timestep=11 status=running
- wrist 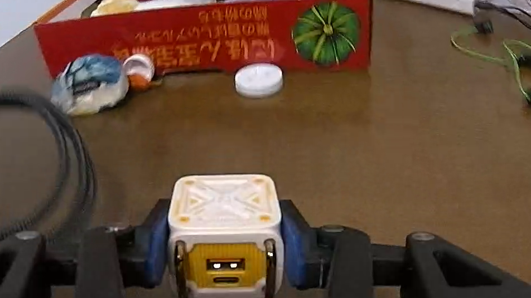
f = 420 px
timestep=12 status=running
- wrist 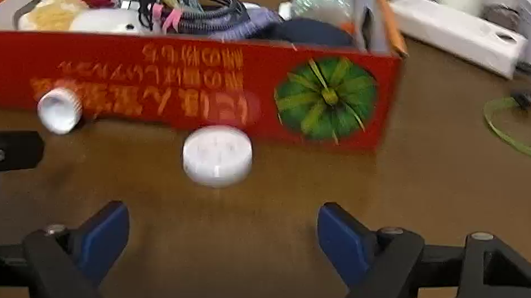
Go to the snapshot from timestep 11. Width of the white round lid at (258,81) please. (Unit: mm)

41 mm

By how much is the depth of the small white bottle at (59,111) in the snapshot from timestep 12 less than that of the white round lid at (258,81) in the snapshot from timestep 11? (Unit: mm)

74 mm

